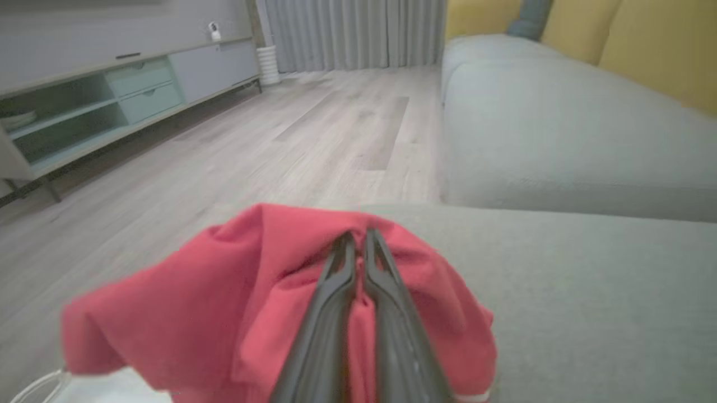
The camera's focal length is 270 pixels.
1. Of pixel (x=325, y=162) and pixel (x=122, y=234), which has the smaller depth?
Pixel (x=122, y=234)
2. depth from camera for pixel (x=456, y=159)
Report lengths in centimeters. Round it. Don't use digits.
Seventy centimetres
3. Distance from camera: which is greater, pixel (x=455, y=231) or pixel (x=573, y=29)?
Pixel (x=573, y=29)
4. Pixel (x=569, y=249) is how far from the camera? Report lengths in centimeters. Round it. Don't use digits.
Twenty-six centimetres
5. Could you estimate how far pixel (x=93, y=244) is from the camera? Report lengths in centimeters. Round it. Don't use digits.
Ninety-five centimetres
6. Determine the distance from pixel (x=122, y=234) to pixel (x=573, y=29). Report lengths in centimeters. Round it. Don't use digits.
Two hundred twenty-three centimetres
